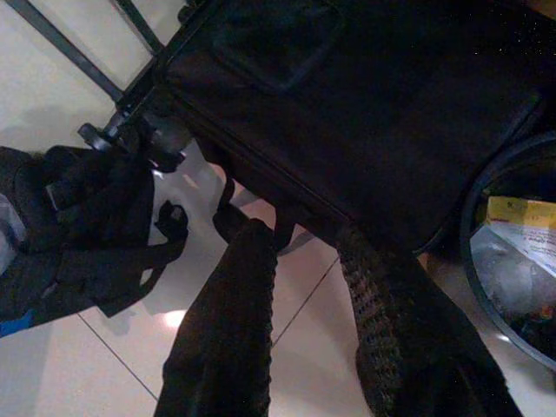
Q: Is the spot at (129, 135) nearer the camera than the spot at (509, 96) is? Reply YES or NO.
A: NO
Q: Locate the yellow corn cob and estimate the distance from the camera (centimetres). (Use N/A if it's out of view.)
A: N/A
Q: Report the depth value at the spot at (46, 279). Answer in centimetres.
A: Roughly 45.6 centimetres from the viewpoint.
